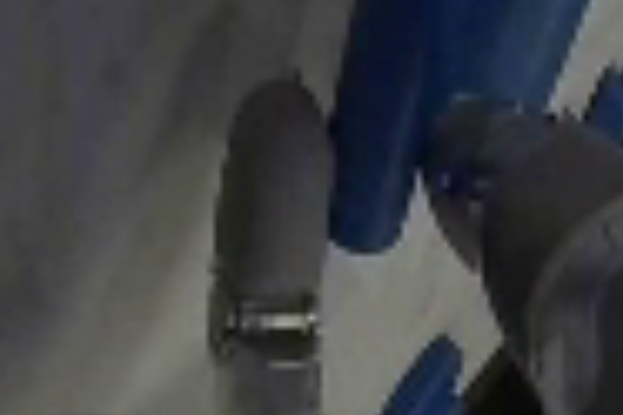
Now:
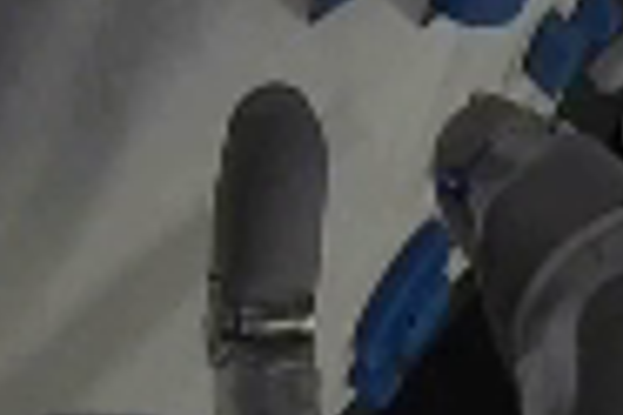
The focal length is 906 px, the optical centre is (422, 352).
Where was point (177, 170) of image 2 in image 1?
[140, 342]
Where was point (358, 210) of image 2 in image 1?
[359, 343]
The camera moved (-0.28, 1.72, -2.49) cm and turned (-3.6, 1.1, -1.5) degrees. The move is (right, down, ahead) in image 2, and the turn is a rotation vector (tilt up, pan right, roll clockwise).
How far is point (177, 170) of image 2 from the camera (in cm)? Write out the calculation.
In image 1: (140, 342)
Lens distortion: too large to triangulate
Estimated depth: about 18.1 cm
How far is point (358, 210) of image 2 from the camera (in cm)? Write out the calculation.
In image 1: (359, 343)
Lens distortion: too large to triangulate
Estimated depth: about 29.2 cm
